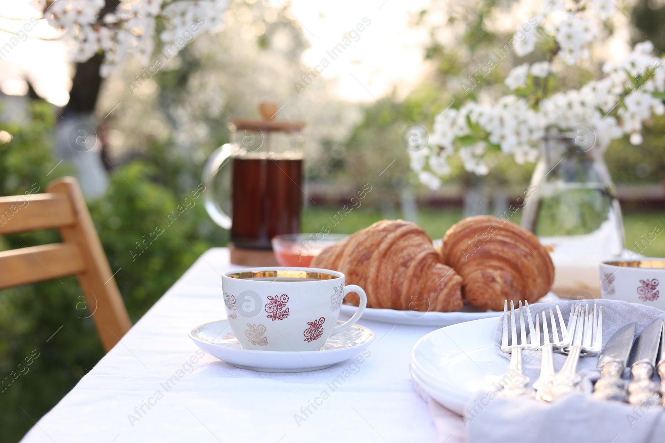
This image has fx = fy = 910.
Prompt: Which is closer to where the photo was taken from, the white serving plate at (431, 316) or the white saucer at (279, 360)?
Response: the white saucer

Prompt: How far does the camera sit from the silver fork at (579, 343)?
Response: 27.7 inches

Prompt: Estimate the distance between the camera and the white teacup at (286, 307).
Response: 28.8 inches

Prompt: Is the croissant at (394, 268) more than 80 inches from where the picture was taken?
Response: no

